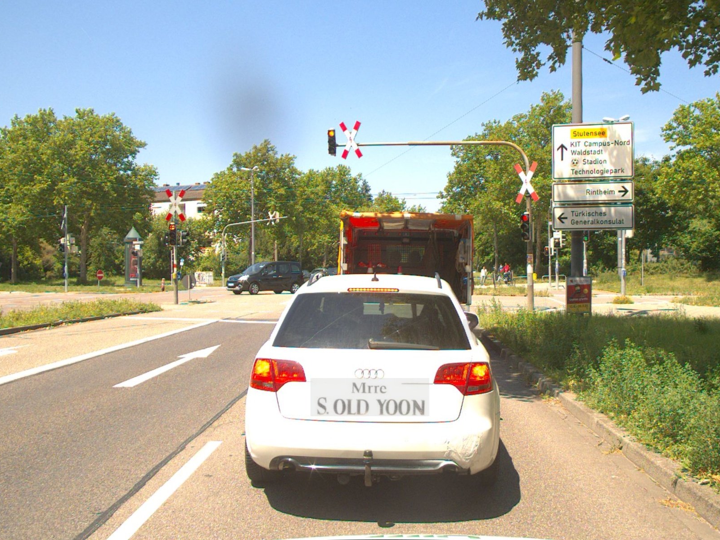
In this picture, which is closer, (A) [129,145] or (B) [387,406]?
(B) [387,406]

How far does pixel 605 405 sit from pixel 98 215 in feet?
217

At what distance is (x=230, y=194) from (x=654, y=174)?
40.1 metres

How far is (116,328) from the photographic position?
18247 mm

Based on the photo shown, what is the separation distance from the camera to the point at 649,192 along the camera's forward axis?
60.0 metres

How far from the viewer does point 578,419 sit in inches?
292

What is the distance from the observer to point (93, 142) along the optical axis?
6919 cm

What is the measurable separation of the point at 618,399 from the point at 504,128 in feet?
184

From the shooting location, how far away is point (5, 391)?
355 inches

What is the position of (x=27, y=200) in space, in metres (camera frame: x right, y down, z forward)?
(-29.92, -5.98, 66.44)

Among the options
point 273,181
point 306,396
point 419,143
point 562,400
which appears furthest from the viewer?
point 273,181

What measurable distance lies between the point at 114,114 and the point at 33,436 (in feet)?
227

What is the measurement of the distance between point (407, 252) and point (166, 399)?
7605mm

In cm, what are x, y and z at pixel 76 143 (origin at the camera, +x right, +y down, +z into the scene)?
(-2527, -1072, 6557)

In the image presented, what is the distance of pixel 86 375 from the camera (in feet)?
34.0

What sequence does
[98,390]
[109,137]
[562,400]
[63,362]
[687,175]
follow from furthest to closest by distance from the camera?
[109,137] > [687,175] > [63,362] > [98,390] > [562,400]

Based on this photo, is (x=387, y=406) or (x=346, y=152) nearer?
(x=387, y=406)

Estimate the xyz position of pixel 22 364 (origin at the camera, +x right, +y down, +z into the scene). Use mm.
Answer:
(-5250, 1397, 11510)

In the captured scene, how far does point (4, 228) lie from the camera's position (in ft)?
229

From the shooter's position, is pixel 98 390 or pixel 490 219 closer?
pixel 98 390

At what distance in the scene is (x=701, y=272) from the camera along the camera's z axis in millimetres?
58594

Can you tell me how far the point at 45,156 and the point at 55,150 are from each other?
218 cm

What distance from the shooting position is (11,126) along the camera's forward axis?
248ft
